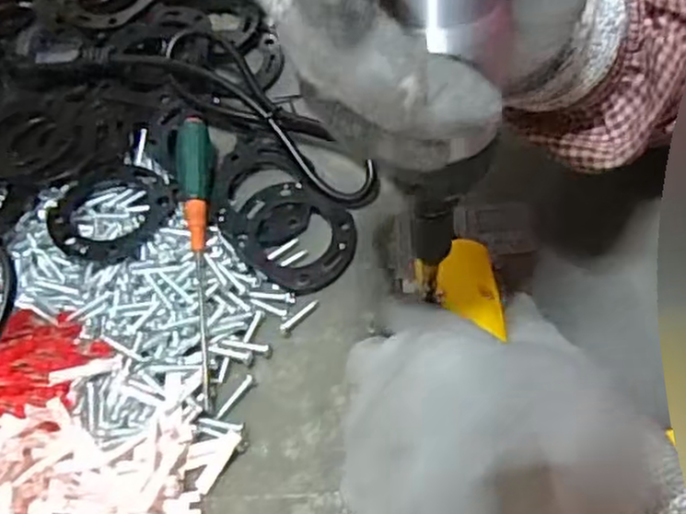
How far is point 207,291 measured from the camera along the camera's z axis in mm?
338

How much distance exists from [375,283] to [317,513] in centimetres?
10.3

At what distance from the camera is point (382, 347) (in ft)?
0.833

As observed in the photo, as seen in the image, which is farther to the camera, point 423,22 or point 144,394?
point 144,394

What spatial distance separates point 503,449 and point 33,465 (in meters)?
0.192

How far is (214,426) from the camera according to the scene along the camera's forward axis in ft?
1.009

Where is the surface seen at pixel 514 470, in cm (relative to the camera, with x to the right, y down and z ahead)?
(5.0, 6.2, 20.0)

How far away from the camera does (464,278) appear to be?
11.29 inches

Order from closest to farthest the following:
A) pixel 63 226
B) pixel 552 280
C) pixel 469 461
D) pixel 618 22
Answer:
pixel 469 461
pixel 618 22
pixel 552 280
pixel 63 226

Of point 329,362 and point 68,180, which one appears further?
point 68,180

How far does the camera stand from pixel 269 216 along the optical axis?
0.350 m

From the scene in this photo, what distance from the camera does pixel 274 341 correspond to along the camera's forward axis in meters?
0.326

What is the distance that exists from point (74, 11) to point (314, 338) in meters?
0.248

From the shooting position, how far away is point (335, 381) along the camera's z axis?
31.4cm

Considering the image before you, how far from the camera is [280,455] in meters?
0.302

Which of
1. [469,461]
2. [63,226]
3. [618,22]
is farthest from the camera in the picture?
[63,226]

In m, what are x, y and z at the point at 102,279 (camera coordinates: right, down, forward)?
(-0.113, 0.010, 0.341)

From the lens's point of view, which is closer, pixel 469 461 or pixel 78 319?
pixel 469 461

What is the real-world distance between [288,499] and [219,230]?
0.433ft

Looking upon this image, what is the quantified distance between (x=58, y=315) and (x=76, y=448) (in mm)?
65

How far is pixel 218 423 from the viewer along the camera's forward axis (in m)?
0.308

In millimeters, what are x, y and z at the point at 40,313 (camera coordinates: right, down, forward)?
(-138, 25, 335)

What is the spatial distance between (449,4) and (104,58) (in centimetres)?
27.5
